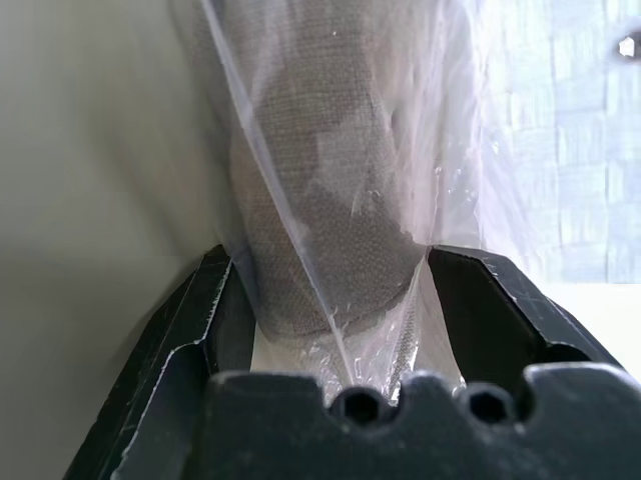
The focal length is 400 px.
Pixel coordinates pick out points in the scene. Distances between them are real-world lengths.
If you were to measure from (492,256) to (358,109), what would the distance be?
0.041 m

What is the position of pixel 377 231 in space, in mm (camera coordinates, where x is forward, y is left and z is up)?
(88, -14, 2)

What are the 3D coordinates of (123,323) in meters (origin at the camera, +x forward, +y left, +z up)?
(0.078, 0.038, -0.017)

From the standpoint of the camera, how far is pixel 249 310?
8.8 cm

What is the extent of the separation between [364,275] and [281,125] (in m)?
0.038

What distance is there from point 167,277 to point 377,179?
49 mm

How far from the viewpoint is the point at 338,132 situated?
7.9cm

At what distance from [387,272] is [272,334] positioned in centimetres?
3.2

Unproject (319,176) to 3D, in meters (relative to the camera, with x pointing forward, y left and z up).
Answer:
(0.081, -0.001, 0.013)

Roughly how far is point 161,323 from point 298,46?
0.186 ft

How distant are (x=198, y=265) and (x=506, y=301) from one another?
0.059m

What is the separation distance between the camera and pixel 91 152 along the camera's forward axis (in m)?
0.073

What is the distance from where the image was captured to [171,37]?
0.245 feet

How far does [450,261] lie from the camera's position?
0.088 meters

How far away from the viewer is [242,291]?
8.2 centimetres

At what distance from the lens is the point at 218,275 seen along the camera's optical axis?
0.076 m

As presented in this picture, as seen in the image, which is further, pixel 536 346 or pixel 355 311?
pixel 355 311

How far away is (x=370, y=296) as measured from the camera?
9.5 cm

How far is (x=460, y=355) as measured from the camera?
8.7cm
